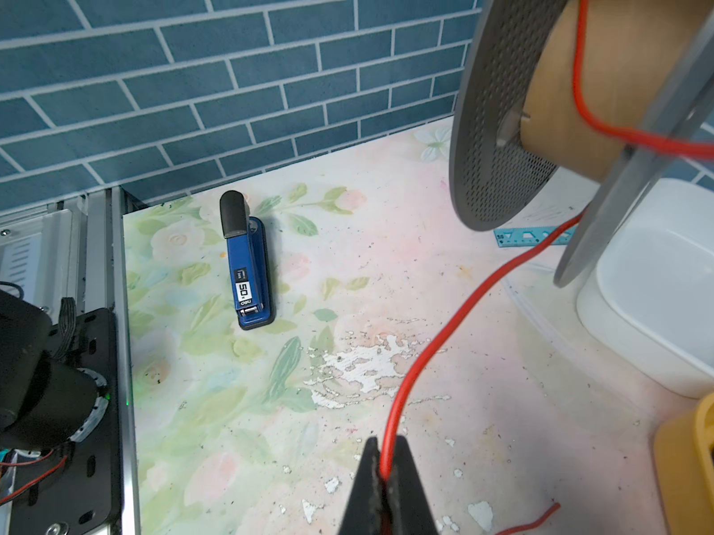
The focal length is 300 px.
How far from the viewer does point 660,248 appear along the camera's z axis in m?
0.369

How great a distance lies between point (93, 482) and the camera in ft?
0.856

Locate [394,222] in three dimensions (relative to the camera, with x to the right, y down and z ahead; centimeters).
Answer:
(5.4, -5.8, 42.1)

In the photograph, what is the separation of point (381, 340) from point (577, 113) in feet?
0.816

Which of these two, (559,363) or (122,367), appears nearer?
(559,363)

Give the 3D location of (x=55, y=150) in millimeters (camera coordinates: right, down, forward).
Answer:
(-379, -137, 425)

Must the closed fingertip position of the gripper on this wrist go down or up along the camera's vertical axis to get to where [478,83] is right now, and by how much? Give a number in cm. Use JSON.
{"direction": "up", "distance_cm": 12.6}

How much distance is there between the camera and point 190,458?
27.3 centimetres

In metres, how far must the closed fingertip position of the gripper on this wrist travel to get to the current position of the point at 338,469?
0.202

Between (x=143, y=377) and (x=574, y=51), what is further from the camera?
(x=143, y=377)

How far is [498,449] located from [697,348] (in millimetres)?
258

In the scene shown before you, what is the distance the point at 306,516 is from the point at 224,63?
49.6 cm

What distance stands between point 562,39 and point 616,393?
12.22 inches

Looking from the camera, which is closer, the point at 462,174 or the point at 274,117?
the point at 462,174

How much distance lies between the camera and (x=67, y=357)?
0.321 m

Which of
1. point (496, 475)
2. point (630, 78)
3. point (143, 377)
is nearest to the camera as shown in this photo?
point (630, 78)

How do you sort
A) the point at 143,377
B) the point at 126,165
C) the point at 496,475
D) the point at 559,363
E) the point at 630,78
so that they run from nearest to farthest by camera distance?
the point at 630,78 < the point at 496,475 < the point at 559,363 < the point at 143,377 < the point at 126,165

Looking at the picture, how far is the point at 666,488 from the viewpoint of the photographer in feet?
0.717

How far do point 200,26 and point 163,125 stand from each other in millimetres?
132

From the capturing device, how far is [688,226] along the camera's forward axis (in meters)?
0.360

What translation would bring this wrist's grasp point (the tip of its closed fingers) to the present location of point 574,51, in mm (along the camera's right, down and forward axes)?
(88, -143, 35)

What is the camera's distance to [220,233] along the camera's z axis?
1.387ft

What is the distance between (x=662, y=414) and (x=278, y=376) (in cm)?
38.0

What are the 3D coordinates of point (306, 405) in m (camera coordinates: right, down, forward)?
(-0.047, 0.125, 0.291)

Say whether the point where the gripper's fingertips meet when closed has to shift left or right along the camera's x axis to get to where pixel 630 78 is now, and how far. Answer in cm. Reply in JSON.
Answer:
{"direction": "right", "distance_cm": 10.3}

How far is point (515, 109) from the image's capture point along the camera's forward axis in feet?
0.491

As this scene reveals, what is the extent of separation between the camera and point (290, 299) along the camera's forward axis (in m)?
0.359
